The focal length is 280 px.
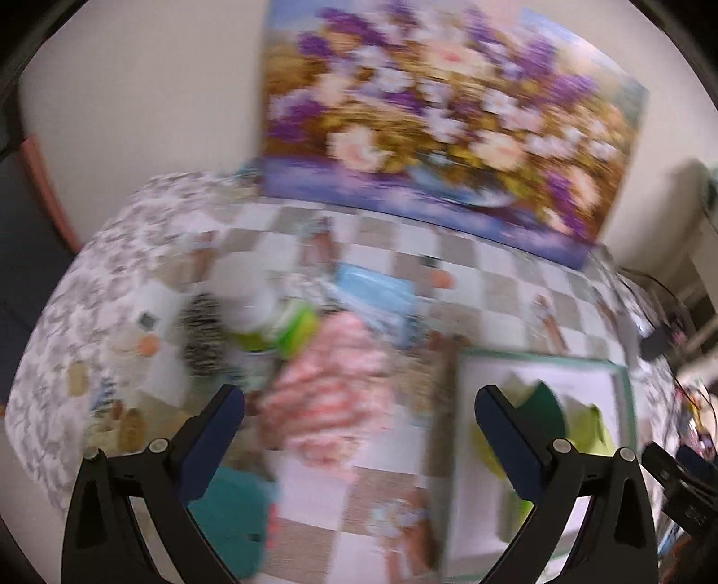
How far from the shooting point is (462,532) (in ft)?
0.599

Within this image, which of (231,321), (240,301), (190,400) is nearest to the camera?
(240,301)

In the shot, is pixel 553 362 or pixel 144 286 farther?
pixel 144 286

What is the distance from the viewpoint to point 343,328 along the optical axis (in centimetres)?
28.1

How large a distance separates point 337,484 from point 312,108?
1.521 feet

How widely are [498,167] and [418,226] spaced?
158mm

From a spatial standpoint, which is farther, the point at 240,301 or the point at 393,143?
the point at 393,143

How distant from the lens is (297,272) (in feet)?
1.118

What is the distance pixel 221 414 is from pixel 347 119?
39.0 cm

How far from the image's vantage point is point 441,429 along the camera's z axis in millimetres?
244

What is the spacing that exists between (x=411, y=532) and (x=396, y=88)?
50.9 cm

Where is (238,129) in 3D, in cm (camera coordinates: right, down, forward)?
(-23.1, -34.6, 41.4)

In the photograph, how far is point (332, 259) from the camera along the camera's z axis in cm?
35.6

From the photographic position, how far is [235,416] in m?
0.097

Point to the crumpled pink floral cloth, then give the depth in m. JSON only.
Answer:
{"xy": [327, 396], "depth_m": 0.209}

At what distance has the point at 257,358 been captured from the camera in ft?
0.901

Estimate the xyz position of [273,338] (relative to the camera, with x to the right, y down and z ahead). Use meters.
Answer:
(-0.069, 0.024, 0.219)

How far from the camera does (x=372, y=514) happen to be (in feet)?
0.646
